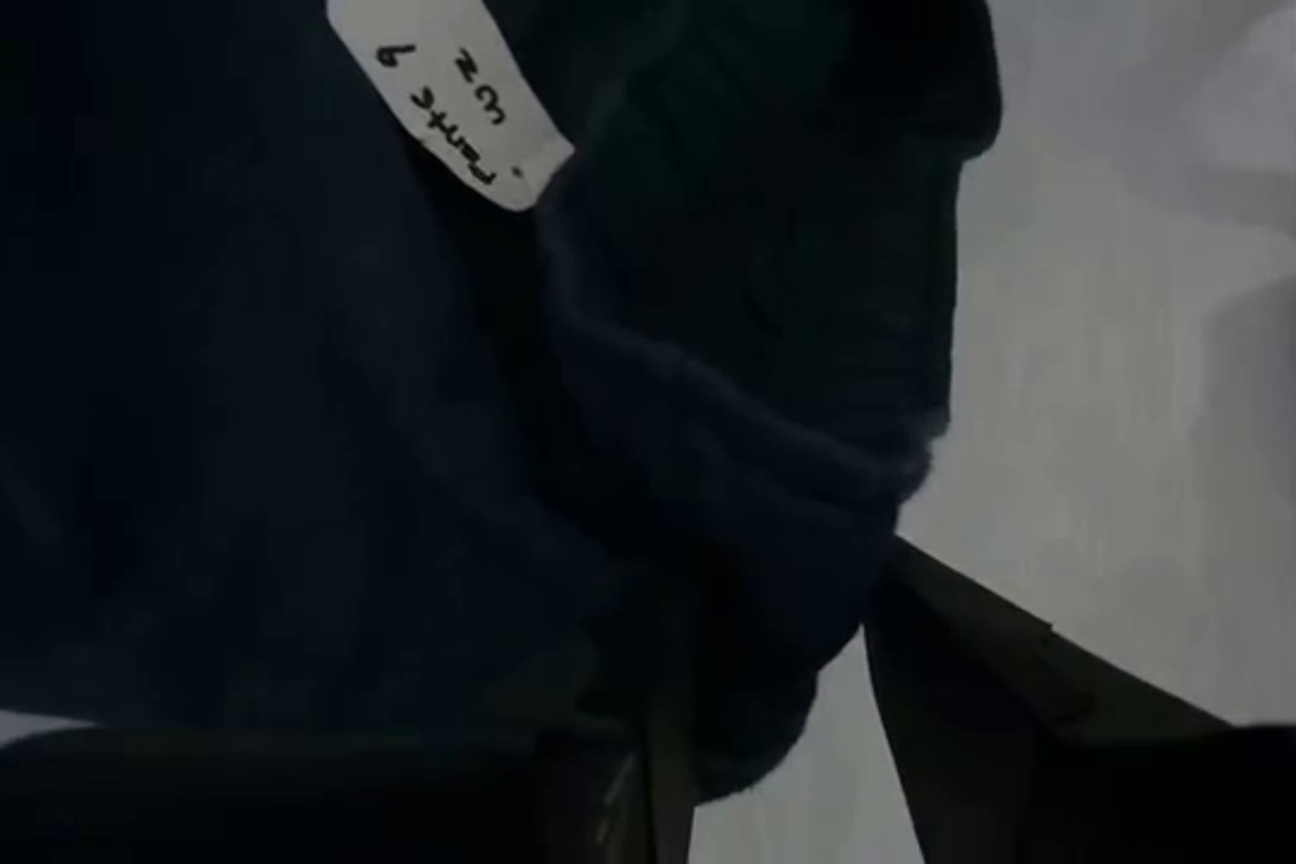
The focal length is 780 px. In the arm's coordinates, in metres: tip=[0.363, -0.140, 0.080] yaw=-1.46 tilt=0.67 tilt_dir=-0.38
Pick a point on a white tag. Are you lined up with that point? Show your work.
White tag: at (426, 44)
Going straight down, the gripper lands at: (805, 575)
Offset right in the picture ≈ -0.059 m
Offset up in the picture ≈ 0.110 m
Picture right, in the arm's axes = (cos(yaw), sin(yaw)) = (cos(-1.46), sin(-1.46)) = (0.111, -0.994)
Picture up, in the arm's axes = (-sin(yaw), cos(yaw)) = (0.994, 0.111)
Move = offset right · picture right + offset up · picture up = -0.059 · (0.111, -0.994) + 0.110 · (0.994, 0.111) = (0.103, 0.071) m
Goal = tip + move = (0.363, -0.140) + (0.103, 0.071) = (0.466, -0.069) m
Distance to move = √(0.103² + 0.071²) = 0.125 m
Lined up (within 0.02 m)? 0.125 ≥ 0.02, so no
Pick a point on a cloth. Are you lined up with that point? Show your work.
Cloth: at (373, 411)
Going straight down, the gripper lands at: (805, 575)
Offset right in the picture ≈ -0.063 m
Offset up in the picture ≈ 0.035 m
Picture right, in the arm's axes = (cos(yaw), sin(yaw)) = (cos(-1.46), sin(-1.46)) = (0.111, -0.994)
Picture up, in the arm's axes = (-sin(yaw), cos(yaw)) = (0.994, 0.111)
Move = offset right · picture right + offset up · picture up = -0.063 · (0.111, -0.994) + 0.035 · (0.994, 0.111) = (0.028, 0.067) m
Goal = tip + move = (0.363, -0.140) + (0.028, 0.067) = (0.391, -0.073) m
Distance to move = √(0.028² + 0.067²) = 0.073 m
Lined up (within 0.02 m)? 0.073 ≥ 0.02, so no
